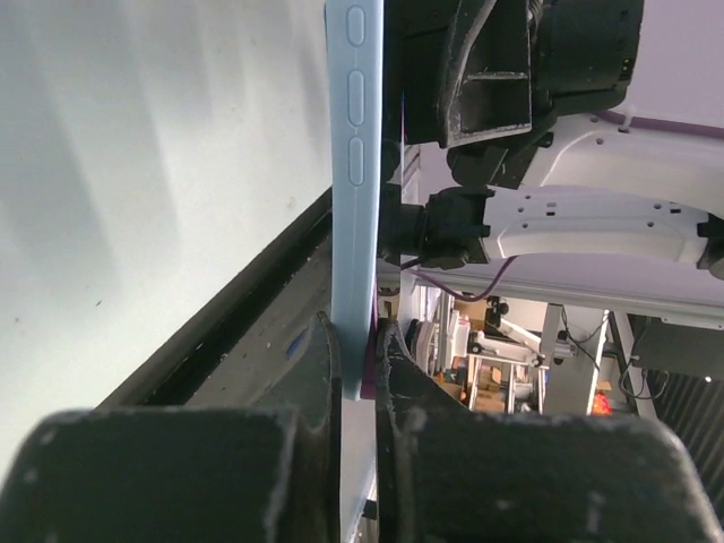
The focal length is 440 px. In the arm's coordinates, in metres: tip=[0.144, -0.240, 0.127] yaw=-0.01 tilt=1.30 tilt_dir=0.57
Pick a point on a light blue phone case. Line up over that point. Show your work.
Light blue phone case: pixel (355, 22)
Where the gripper would land: (83, 289)
Error right in the image: about -0.039 m, ignoring height (the point only appears right of the landing spot because of the viewpoint)
Error up in the image: about 0.084 m
Image right, in the arm's axes = (cos(yaw), sin(yaw)) = (cos(-0.01), sin(-0.01)) = (1.000, -0.010)
Image up, in the arm's axes = (-sin(yaw), cos(yaw)) = (0.010, 1.000)
Move = error right * image right + error up * image up = -0.039 * (1.000, -0.010) + 0.084 * (0.010, 1.000) = (-0.038, 0.084) m
Goal = tip + move = (0.144, -0.240) + (-0.038, 0.084) = (0.106, -0.156) m
Length of the move = sqrt((-0.038)^2 + 0.084^2) = 0.092 m
Lined up already (within 0.02 m)? 0.092 >= 0.02, so no
